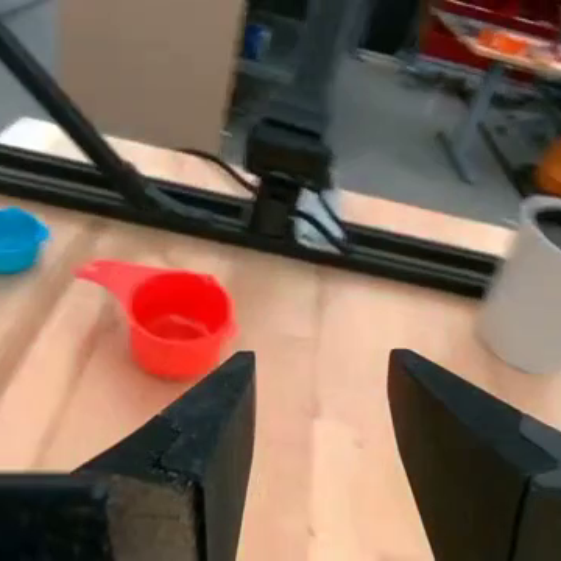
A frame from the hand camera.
**Question:** What forward distance along the gripper's axis separates the fingertips from the red cup at column 173, row 301? Report lengths in millimeters.
**Answer:** Around 313 mm forward.

**Question:** Should the hand be moved left or right to match up with the red cup at column 173, row 301?
**Answer:** Left!

